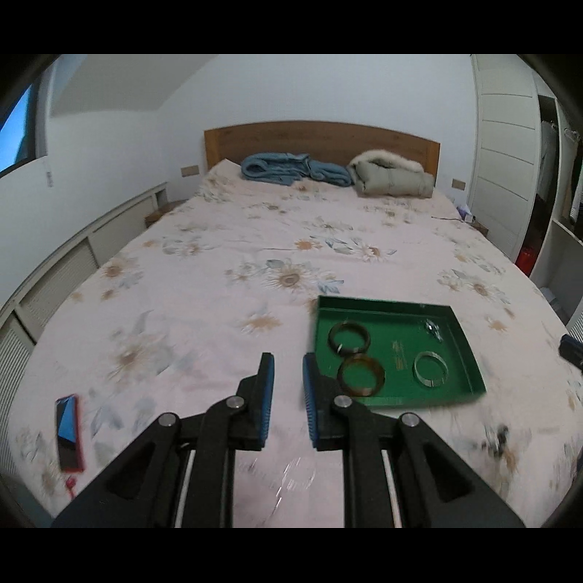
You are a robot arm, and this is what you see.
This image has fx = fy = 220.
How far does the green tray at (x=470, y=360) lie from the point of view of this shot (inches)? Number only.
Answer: 11.7
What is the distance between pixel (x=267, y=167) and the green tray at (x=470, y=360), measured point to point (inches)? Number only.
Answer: 52.7
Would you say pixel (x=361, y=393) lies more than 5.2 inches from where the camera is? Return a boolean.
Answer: True
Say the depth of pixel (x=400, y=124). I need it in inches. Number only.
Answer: 45.6
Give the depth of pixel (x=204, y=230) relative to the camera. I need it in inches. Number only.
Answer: 31.6
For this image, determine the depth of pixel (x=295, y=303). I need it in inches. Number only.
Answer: 18.2
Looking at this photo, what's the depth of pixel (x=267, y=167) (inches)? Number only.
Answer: 46.3
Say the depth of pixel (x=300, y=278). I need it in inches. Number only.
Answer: 20.9
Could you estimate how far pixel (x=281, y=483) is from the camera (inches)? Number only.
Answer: 8.1
